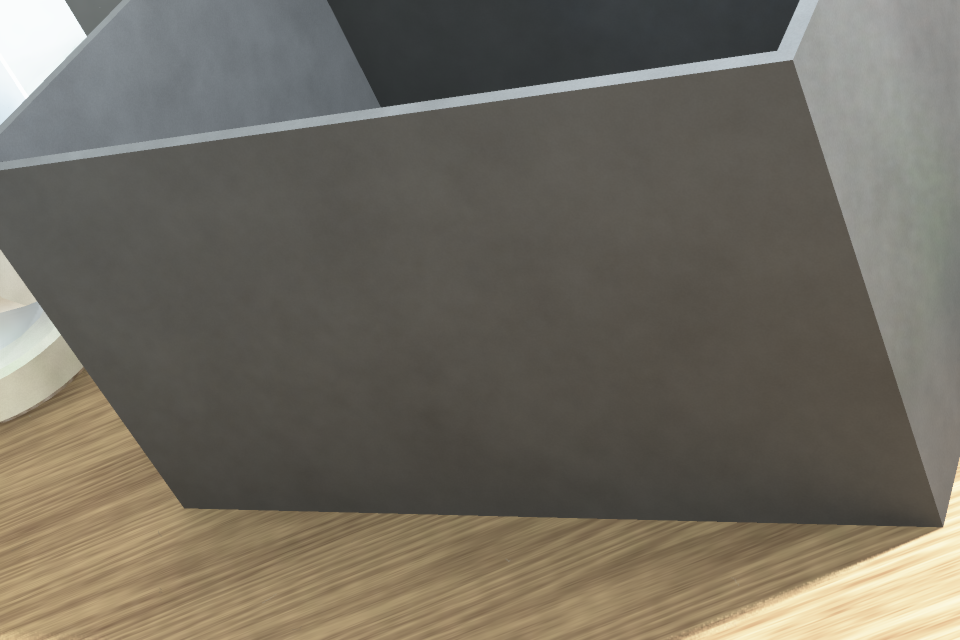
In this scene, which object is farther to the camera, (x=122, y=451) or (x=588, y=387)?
(x=122, y=451)

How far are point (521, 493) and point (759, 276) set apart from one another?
18.9 cm

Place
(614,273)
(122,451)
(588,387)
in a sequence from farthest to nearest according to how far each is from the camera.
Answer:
(122,451), (588,387), (614,273)

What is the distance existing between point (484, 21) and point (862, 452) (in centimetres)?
40.5

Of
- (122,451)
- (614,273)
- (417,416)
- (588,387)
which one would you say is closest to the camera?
(614,273)

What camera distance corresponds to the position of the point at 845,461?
610 millimetres

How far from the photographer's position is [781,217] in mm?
539

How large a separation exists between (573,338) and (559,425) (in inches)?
2.16

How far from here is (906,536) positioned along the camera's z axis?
618mm

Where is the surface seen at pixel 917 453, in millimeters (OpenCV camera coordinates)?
(166, 51, 592)

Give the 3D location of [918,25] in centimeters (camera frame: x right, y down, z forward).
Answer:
(17.3, -11.7, 61.7)

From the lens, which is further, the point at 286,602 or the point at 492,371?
the point at 286,602

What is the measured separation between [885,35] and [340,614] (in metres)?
0.349

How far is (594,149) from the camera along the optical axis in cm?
55.0

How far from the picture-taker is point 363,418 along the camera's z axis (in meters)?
0.711

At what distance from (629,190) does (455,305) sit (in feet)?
0.354

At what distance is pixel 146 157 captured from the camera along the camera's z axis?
64.5cm

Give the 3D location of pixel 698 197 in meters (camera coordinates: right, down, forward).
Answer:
(0.077, -0.043, 0.547)

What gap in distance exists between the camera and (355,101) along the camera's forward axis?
0.961 m

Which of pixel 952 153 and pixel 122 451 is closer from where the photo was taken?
pixel 952 153

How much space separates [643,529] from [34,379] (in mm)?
447

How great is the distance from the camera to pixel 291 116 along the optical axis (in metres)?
0.907

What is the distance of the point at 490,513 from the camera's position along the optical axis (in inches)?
28.49
